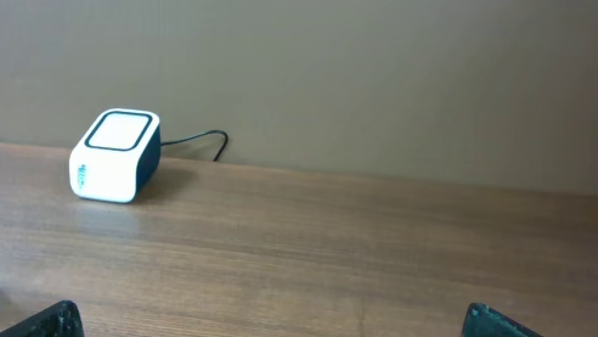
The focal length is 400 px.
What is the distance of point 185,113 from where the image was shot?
0.623 m

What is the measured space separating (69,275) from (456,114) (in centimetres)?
56.0

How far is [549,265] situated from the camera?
18.55 inches

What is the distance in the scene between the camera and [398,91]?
60.8 centimetres

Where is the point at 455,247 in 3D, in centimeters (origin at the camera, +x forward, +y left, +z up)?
(48.7, -18.8, -9.6)

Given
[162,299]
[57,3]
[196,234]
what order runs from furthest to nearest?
[57,3] → [196,234] → [162,299]

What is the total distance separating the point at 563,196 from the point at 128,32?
726 mm

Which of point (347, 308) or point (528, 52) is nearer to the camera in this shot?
point (347, 308)

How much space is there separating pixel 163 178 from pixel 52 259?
0.211 m

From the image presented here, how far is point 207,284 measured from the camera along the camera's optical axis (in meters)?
0.378

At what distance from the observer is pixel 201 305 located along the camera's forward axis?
0.351 meters

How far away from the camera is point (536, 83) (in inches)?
23.67

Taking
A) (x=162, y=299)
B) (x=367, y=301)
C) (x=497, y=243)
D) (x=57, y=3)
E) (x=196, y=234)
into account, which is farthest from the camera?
(x=57, y=3)

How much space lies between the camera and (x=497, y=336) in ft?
0.271

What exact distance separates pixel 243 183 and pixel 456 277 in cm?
31.0

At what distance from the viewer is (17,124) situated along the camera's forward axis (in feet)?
2.071

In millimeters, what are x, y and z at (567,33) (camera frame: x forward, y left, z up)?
(573, -371, 187)

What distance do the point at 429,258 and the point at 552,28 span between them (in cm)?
37.6

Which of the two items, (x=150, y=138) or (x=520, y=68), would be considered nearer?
(x=150, y=138)

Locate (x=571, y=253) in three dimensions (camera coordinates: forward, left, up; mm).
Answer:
(502, -334, -105)

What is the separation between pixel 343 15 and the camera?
1.851 ft

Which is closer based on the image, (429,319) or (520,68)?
(429,319)

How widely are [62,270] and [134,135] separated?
20.3 cm
